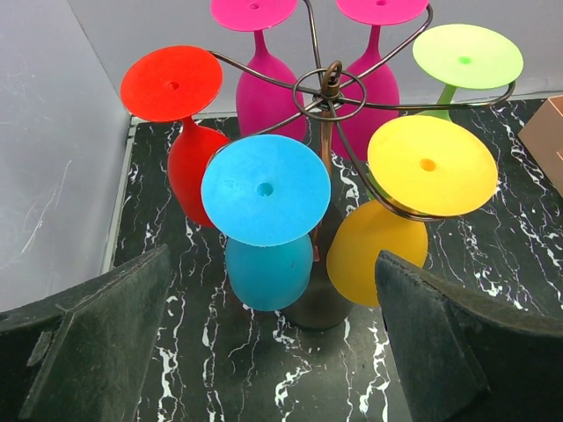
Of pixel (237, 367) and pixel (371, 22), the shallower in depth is pixel (371, 22).
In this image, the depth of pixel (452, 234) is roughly 552 mm.
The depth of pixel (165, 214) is 580 mm.
